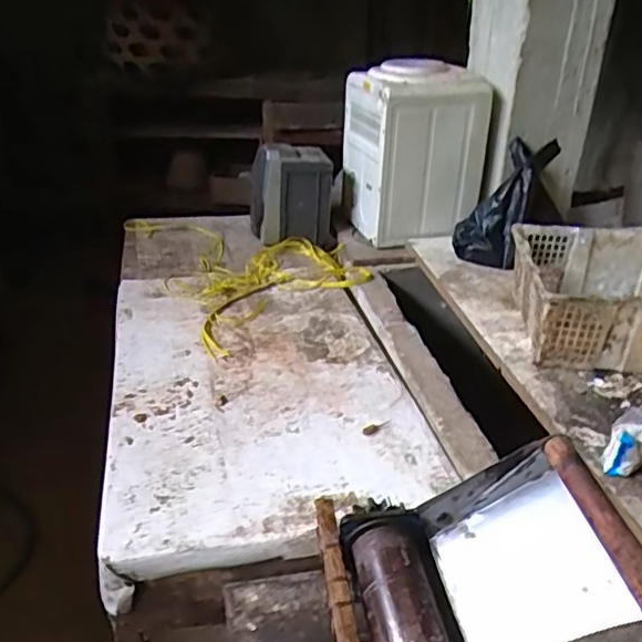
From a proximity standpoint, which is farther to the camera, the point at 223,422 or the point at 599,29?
the point at 599,29

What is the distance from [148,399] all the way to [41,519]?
0.818 m

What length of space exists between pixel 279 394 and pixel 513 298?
23.79 inches

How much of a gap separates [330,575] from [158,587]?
0.431 meters

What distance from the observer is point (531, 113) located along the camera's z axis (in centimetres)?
162.3

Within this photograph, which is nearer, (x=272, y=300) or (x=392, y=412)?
(x=392, y=412)

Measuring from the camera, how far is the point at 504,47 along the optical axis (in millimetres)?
1608

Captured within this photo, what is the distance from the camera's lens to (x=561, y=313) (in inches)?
44.43

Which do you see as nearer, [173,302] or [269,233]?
[173,302]

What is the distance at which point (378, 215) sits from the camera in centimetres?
169.5

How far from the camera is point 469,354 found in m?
1.244

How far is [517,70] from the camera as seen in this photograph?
62.31 inches

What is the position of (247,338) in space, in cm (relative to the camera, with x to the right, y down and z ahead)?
(-16.0, 3.7, 134.6)

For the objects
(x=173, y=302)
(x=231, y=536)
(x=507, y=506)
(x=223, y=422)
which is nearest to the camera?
(x=507, y=506)

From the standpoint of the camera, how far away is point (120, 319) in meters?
1.373

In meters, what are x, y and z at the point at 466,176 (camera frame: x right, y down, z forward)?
(0.387, -0.384, 1.673)

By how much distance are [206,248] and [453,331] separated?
2.568 ft

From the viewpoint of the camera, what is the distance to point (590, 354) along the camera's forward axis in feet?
3.844

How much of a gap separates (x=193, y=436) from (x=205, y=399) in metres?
0.108

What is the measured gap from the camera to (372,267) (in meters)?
1.649

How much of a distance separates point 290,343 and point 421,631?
905 millimetres

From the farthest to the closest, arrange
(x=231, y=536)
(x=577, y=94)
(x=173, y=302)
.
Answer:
(x=577, y=94) > (x=173, y=302) > (x=231, y=536)

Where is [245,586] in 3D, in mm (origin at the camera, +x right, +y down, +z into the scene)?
(-94, 330, 765)
